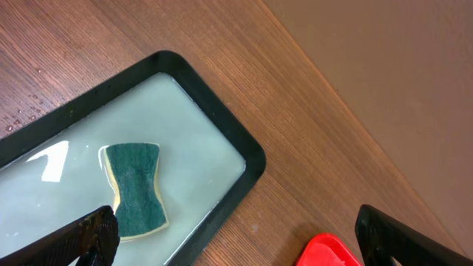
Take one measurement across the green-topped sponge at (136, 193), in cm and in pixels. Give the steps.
Physical size ≈ 8.8 cm
Opposite edges: (130, 143), (142, 235)
Apparent size = √((142 − 130)² + (235 − 143)²) = 93 px
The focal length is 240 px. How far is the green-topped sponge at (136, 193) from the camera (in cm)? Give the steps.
Distance = focal length × physical size / apparent size = 240 × 8.8 / 93 = 22.7 cm
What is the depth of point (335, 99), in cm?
46.4
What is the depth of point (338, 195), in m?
0.393
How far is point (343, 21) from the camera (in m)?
0.384
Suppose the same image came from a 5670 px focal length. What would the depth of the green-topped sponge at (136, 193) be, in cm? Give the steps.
Distance = focal length × physical size / apparent size = 5670 × 8.8 / 93 = 536.5 cm
